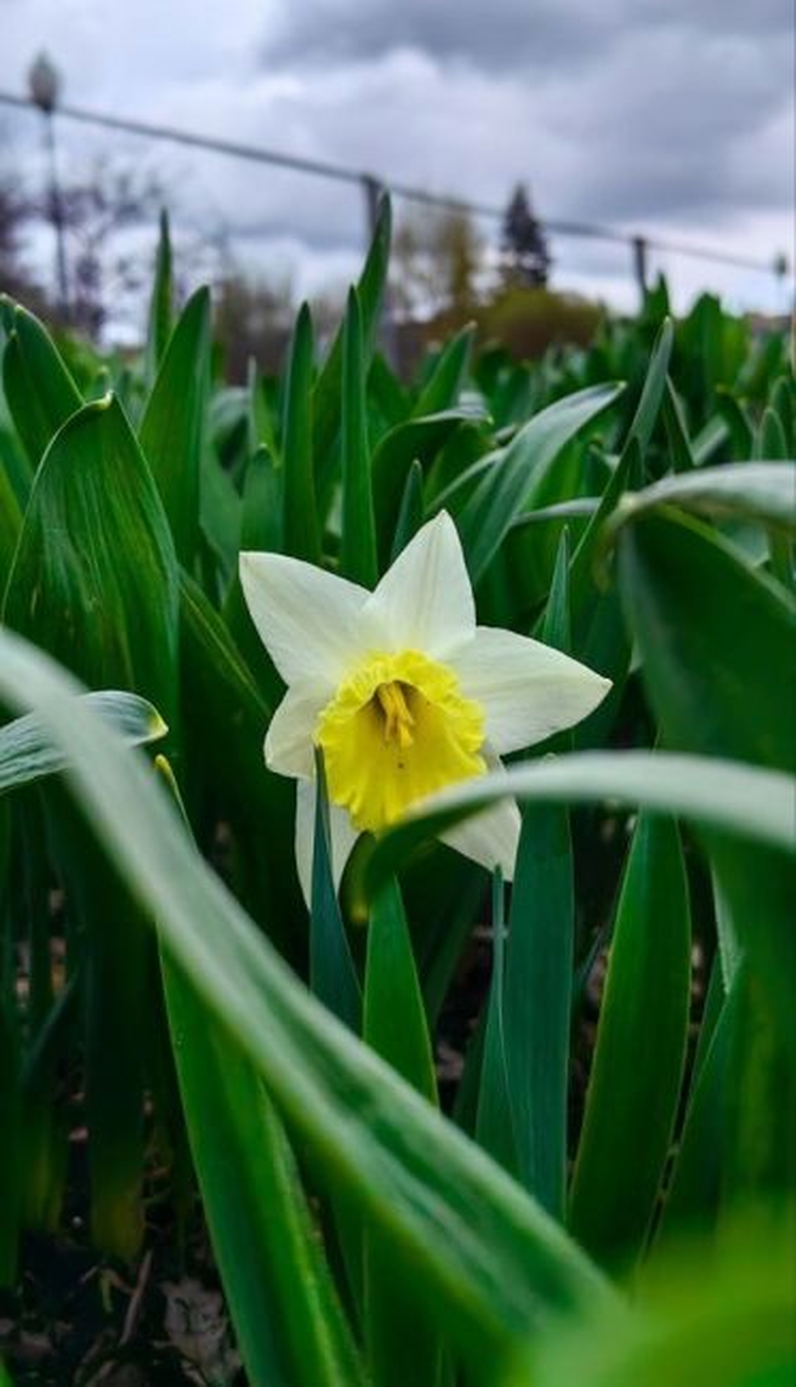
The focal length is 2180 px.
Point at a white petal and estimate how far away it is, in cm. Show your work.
Position in the image: (526, 688)
Opposite edges: (451, 662), (592, 709)
Size in the image = sqrt((592 - 451)^2 + (709 - 662)^2) = 149 px
Real size ≈ 3.6 cm
Distance = focal length * real size / size in the image = 2180 * 3.6 / 149 = 52.7 cm
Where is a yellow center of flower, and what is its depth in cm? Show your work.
Position in the image: (398, 737)
Opposite edges: (338, 803), (453, 673)
Size in the image = sqrt((453 - 338)^2 + (803 - 673)^2) = 174 px
Real size ≈ 4.2 cm
Distance = focal length * real size / size in the image = 2180 * 4.2 / 174 = 52.6 cm
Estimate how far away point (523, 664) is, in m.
0.524
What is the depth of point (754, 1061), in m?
0.405
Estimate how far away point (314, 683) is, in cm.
52.6
